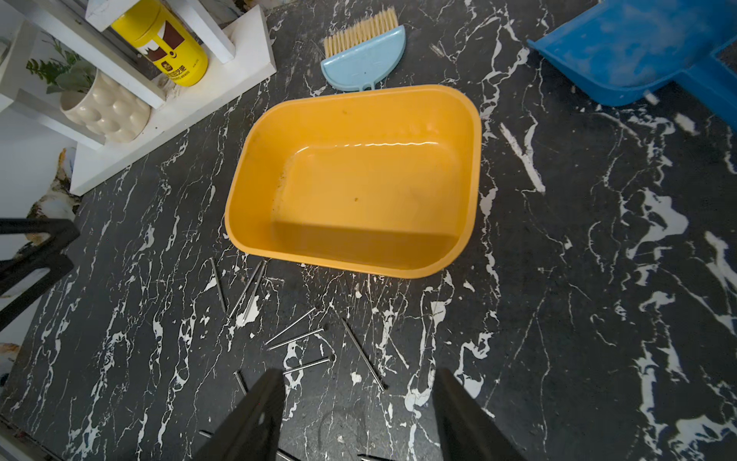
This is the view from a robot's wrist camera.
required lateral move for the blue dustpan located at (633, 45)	right
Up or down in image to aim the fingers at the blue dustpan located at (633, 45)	up
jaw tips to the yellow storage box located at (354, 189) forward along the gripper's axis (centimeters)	23.3
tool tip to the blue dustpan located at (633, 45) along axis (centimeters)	23.4
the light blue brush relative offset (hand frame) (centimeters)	0.7 right, 13.8 up, 37.0 forward
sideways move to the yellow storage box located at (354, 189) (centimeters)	0.6 left
